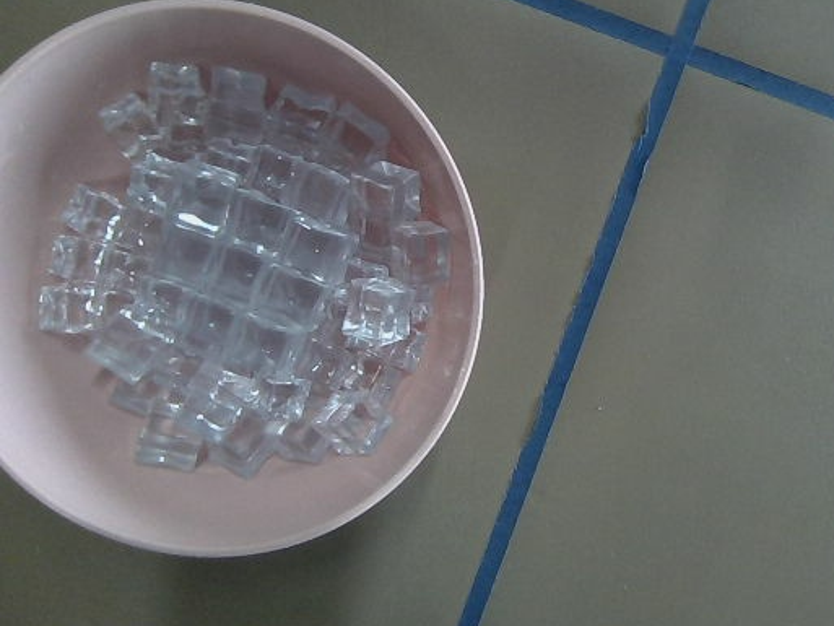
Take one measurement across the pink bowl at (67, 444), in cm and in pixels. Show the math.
Actual size ≈ 20.1 cm
Endpoints: (241, 4), (241, 553)
Apparent size = 553 − 4 = 549 px
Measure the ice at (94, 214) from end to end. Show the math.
Actual size ≈ 2.2 cm
Endpoints: (70, 202), (116, 225)
Apparent size = √((116 − 70)² + (225 − 202)²) = 51 px
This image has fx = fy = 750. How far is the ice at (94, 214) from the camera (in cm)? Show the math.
Distance from the camera = focal length × actual size / apparent size = 750 × 2.2 / 51 = 32.4 cm
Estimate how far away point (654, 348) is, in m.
0.37
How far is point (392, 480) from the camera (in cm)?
28.0
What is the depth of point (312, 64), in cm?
29.2
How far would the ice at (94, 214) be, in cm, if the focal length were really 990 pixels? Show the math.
Distance from the camera = focal length × actual size / apparent size = 990 × 2.2 / 51 = 42.7 cm
